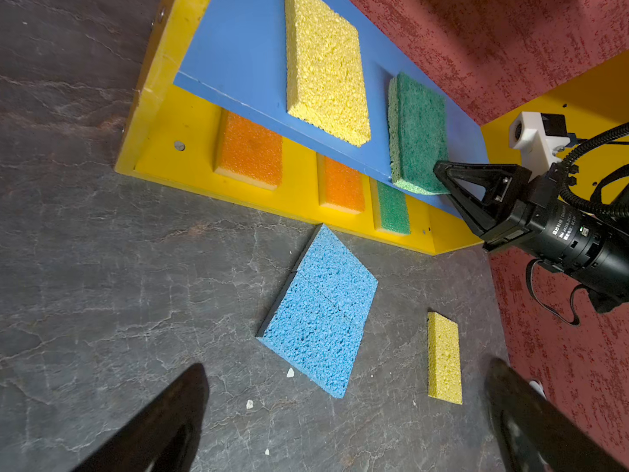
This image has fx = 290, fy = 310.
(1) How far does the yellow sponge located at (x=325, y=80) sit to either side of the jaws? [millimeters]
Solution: Left: 14 mm
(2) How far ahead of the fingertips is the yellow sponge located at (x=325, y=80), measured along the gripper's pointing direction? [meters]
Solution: Approx. 0.190 m
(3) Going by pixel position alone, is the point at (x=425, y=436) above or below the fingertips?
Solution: Below
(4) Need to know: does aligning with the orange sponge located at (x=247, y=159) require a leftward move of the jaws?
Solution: Yes
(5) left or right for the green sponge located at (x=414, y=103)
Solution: Right
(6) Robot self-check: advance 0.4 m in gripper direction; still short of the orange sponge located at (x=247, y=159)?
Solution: No
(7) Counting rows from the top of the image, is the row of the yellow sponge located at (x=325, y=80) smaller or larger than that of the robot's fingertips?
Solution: Smaller
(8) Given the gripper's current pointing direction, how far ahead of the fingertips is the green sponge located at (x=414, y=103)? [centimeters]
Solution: Approx. 27.2 cm
